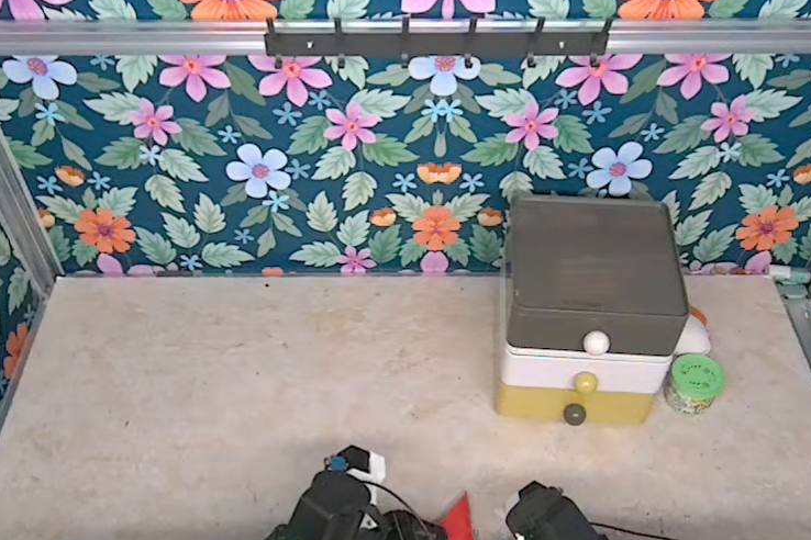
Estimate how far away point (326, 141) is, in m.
1.086
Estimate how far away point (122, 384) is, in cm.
110.2
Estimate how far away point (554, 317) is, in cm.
92.4
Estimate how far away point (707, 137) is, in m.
1.083
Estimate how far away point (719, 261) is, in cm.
124.6
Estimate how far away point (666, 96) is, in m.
1.036
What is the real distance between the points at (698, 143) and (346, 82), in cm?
48.1
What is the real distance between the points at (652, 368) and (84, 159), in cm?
79.8
